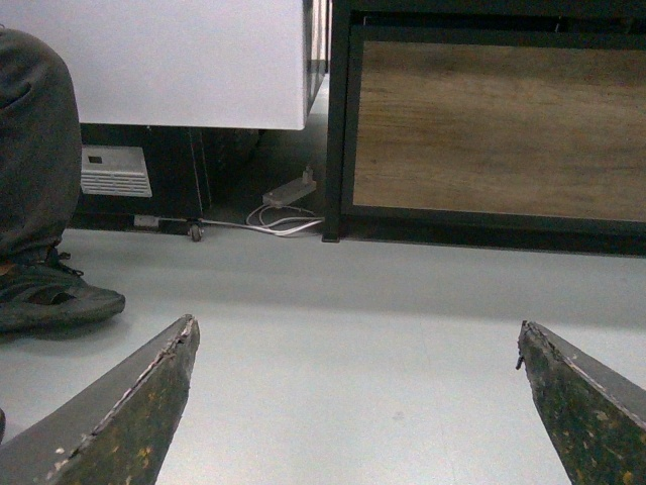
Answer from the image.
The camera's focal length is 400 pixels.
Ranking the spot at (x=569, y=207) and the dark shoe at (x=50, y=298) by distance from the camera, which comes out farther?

The spot at (x=569, y=207).

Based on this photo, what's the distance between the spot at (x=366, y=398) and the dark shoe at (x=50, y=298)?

655 mm.

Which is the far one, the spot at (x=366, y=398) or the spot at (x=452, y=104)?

The spot at (x=452, y=104).

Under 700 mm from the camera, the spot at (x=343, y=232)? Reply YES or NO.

NO.

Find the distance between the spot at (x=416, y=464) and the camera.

618 mm.

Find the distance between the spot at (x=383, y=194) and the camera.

1093 mm.

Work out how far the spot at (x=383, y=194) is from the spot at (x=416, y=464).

674 mm.

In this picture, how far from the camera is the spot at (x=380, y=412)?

693 mm.

